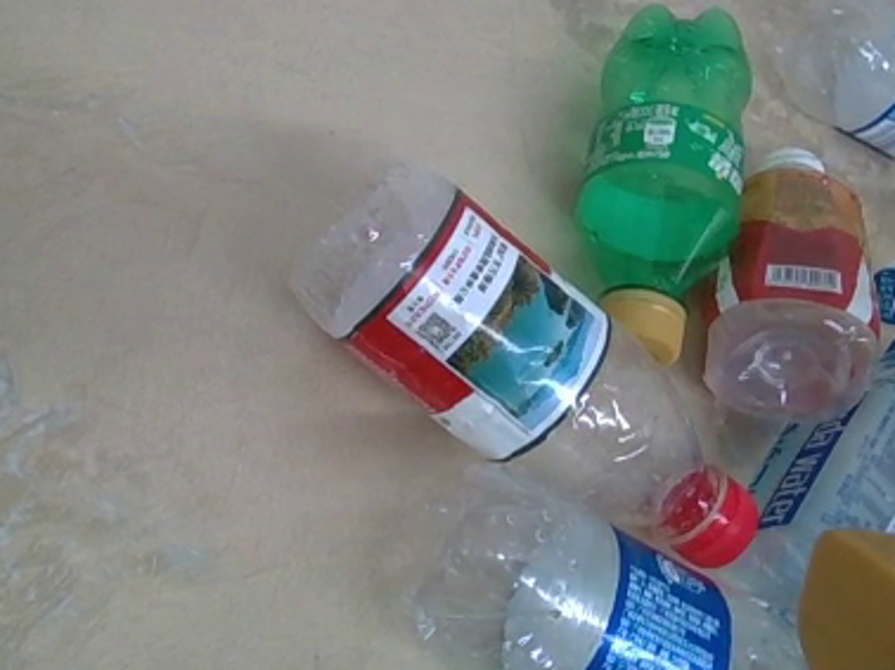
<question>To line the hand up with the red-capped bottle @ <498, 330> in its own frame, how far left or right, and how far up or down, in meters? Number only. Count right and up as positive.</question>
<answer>(0.036, -0.071)</answer>
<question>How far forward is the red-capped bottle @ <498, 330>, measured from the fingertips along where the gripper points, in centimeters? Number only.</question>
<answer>16.4</answer>
